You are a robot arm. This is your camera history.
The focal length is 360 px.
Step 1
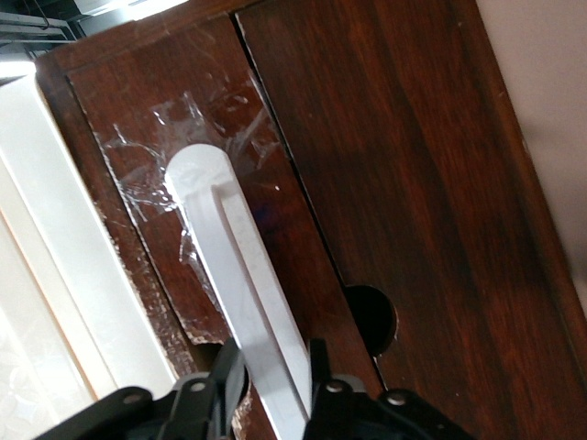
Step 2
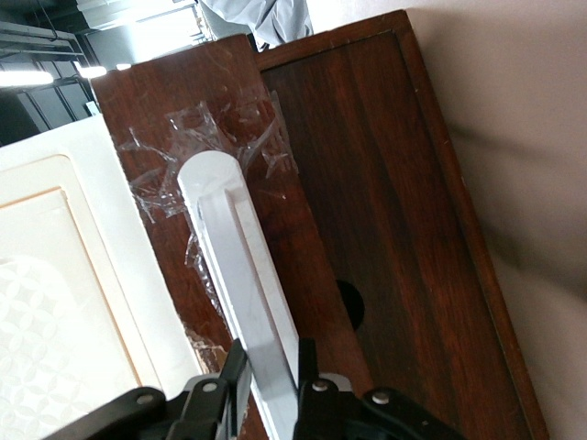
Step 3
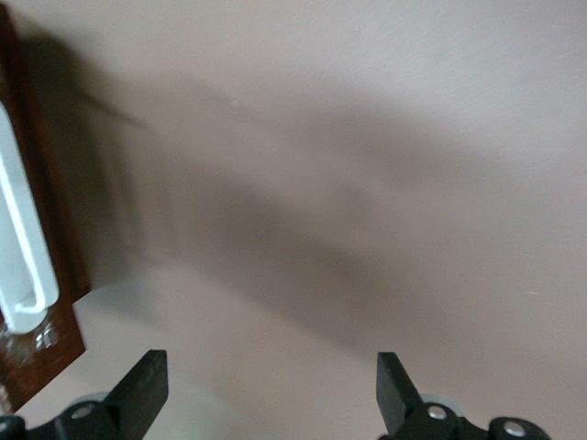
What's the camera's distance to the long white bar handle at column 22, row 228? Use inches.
10.7
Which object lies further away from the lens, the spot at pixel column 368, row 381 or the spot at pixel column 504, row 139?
spot at pixel column 368, row 381
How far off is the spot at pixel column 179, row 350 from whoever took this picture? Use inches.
19.4
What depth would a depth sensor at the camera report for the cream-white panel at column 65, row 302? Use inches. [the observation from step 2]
8.9
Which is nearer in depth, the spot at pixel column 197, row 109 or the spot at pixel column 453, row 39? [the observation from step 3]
spot at pixel column 453, row 39
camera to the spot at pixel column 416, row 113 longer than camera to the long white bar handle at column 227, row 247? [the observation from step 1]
Yes.
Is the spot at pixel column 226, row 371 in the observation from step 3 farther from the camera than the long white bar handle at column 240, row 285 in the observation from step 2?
Yes.
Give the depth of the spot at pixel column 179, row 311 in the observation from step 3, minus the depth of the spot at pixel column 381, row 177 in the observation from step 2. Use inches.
9.0
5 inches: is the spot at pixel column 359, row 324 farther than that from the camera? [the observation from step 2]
Yes.
